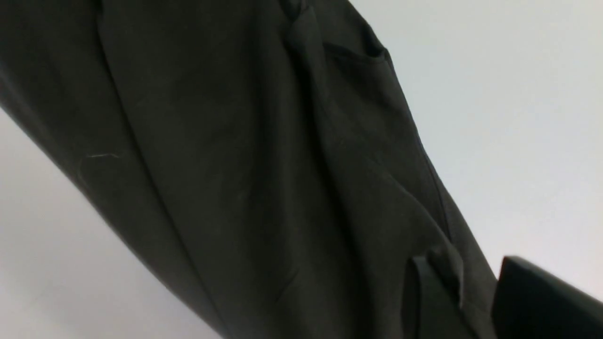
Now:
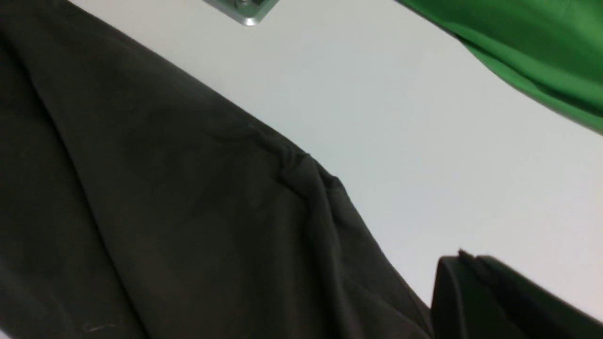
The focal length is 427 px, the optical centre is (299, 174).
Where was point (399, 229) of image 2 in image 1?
[491, 102]
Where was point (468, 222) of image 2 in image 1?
[565, 111]
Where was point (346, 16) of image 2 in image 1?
out of view
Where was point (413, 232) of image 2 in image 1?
[505, 109]
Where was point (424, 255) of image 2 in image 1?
[510, 133]
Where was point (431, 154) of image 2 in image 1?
[544, 33]
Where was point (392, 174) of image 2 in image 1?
[497, 46]
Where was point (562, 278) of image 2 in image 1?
out of view
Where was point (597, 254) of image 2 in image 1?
out of view
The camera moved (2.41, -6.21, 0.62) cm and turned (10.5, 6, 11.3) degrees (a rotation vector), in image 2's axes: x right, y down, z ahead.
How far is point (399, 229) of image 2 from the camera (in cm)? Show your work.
In image 1: (491, 102)
Lens distortion: small
Corrected for the turn = (491, 102) rotated by (-10.5, -6, -11.3) degrees = (427, 152)
Shift in y = 152 - 229 = -77 px
Pixels from centre = 152 - 174 = -22 px
Depth = (focal length * move down - pixels from centre * move ahead) / shift = (427 * (-6.21) - (-22) * 0.62) / (-77) = (-2651.67 - (-13.64)) / (-77) = -2638.03 / (-77) = 34.3 cm
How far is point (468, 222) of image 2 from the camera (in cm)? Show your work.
In image 1: (565, 111)
Lens distortion: small
Corrected for the turn = (565, 111) rotated by (-10.5, -6, -11.3) degrees = (494, 148)
Shift in y = 148 - 222 = -74 px
Pixels from centre = 148 - 174 = -26 px
Depth = (focal length * move down - pixels from centre * move ahead) / shift = (427 * (-6.21) - (-26) * 0.62) / (-74) = (-2651.67 - (-16.12)) / (-74) = -2635.55 / (-74) = 35.6 cm
